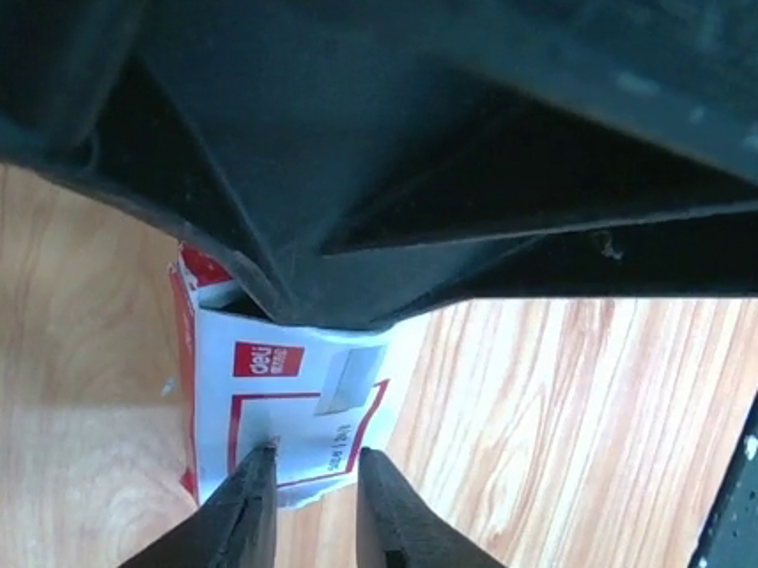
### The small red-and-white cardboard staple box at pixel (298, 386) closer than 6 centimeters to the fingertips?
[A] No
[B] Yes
[B]

